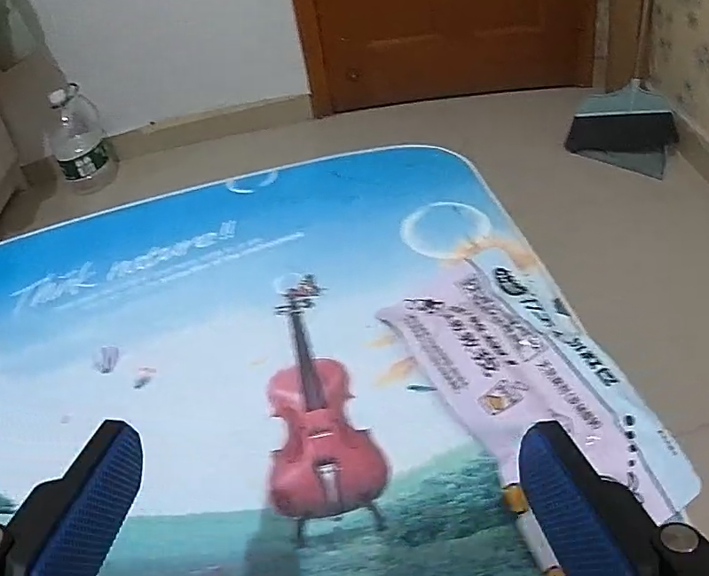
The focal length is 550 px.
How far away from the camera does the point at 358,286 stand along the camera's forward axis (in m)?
0.275

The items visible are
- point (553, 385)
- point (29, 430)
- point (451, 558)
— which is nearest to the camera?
point (451, 558)

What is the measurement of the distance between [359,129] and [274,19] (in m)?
0.406

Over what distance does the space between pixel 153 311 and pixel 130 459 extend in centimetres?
18.7

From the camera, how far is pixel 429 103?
5.246 feet

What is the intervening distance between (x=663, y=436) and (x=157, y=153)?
5.508 feet

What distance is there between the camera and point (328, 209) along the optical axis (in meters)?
0.330

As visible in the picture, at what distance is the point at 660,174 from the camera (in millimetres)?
1208

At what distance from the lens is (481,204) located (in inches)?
12.37

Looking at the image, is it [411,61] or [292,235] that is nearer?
[292,235]

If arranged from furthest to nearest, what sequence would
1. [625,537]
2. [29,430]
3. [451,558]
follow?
[29,430] > [451,558] > [625,537]

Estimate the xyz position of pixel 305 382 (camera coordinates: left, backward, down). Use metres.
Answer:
(0.021, -0.235, 0.042)

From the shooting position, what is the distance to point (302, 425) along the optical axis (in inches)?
8.58

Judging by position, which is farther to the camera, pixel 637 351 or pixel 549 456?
pixel 637 351

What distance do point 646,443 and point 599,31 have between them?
1.666m

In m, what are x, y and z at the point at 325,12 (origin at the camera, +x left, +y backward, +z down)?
(0.076, -1.376, -0.768)

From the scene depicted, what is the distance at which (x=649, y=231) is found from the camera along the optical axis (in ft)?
3.552

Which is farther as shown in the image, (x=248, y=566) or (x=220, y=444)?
(x=220, y=444)

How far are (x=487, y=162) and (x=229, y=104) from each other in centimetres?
79.2

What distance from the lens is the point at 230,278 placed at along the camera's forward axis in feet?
0.963

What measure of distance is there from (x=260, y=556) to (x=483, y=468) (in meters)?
0.088

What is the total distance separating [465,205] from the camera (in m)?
0.315

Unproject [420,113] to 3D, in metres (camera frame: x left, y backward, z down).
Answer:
(-0.200, -1.558, -0.522)
